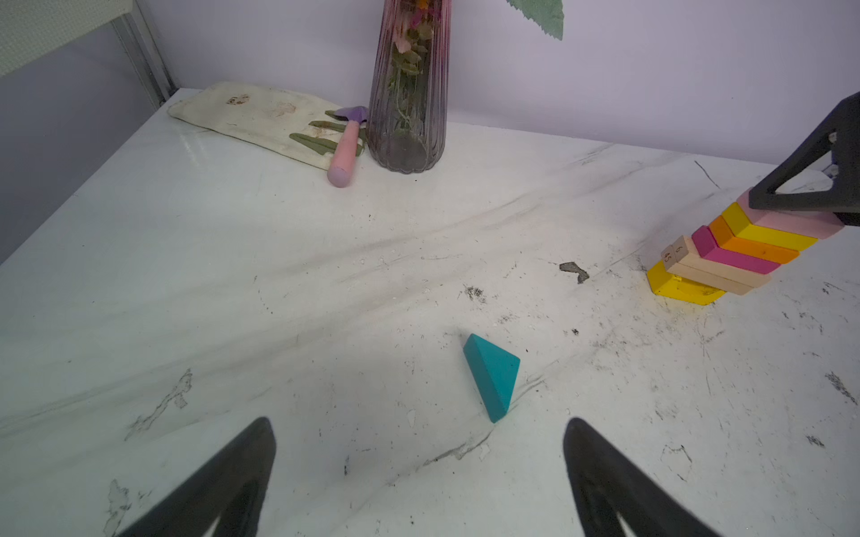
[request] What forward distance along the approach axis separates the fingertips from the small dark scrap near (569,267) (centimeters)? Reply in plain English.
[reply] Looks like 23.2 centimetres.
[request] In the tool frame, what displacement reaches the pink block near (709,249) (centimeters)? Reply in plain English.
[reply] Shift 26.3 centimetres right, 2.3 centimetres down and 18.6 centimetres forward.
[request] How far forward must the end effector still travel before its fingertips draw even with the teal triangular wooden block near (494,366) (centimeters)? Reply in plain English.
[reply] Approx. 10.6 centimetres.
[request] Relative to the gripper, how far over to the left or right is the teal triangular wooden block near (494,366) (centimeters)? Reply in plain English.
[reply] Estimate: 5.5 centimetres right.
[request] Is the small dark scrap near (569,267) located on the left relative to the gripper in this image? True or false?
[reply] false
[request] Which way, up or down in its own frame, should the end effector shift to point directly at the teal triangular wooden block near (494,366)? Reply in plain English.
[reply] Shift down.
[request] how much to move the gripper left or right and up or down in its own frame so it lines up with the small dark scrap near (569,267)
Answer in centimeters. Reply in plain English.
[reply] Move 16.4 centimetres right and 6.4 centimetres down.
